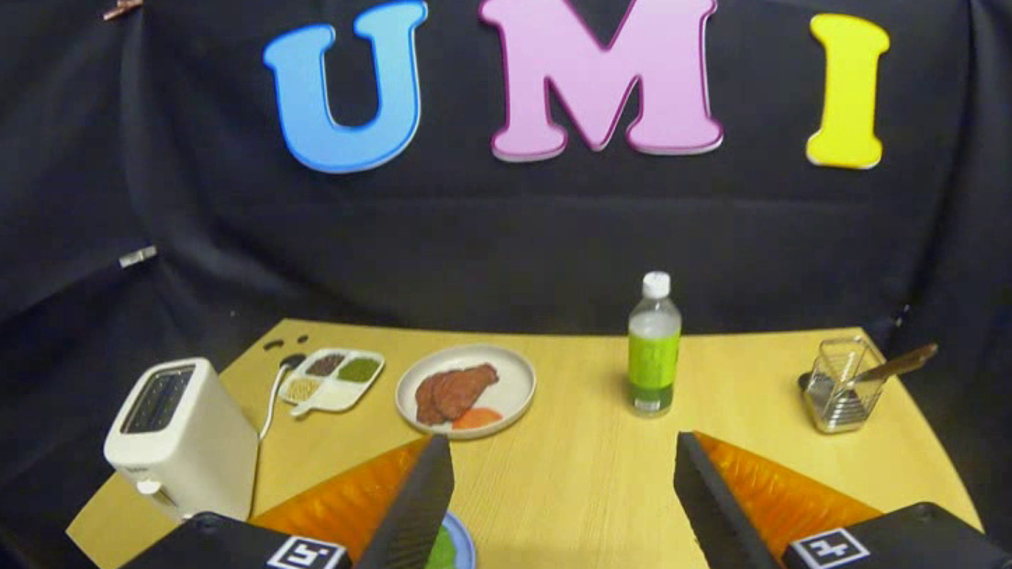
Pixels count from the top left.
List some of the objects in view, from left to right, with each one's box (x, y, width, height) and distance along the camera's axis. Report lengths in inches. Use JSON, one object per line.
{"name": "white plate", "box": [278, 347, 108, 70], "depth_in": 23.7}
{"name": "white plate", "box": [396, 344, 139, 95], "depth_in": 24.1}
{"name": "brown steak", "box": [415, 363, 84, 63], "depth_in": 22.9}
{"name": "green labelled bottle", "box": [628, 271, 53, 144], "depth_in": 19.6}
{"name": "glass cup", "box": [805, 334, 83, 99], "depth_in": 18.5}

